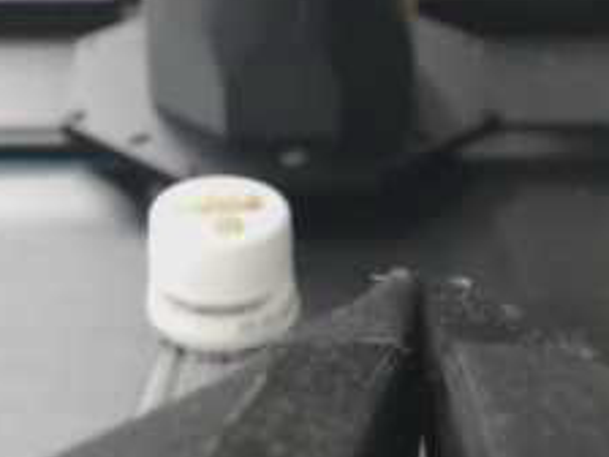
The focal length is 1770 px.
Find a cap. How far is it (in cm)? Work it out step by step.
Location: (218, 257)
Opposite edges: (221, 175), (221, 349)
Apparent size = 349 - 175 = 174 px
Actual size ≈ 4.0 cm
Depth = focal length * actual size / apparent size = 1770 * 4.0 / 174 = 40.7 cm
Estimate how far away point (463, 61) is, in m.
0.87
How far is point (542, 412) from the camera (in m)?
0.11
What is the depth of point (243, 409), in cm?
11.4
